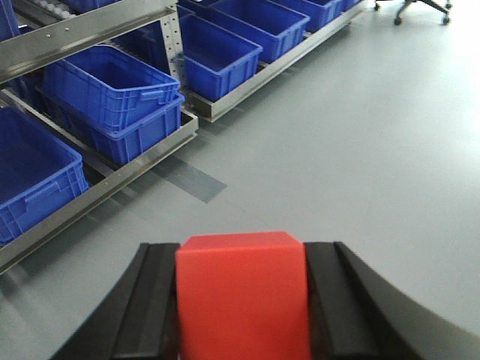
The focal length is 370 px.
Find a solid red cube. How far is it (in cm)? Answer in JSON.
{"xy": [242, 281], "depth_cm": 9.7}
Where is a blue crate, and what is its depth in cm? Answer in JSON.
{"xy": [27, 195], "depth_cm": 106.5}
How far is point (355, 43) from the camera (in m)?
2.628
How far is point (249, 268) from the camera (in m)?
0.097
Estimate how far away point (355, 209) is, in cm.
142.8
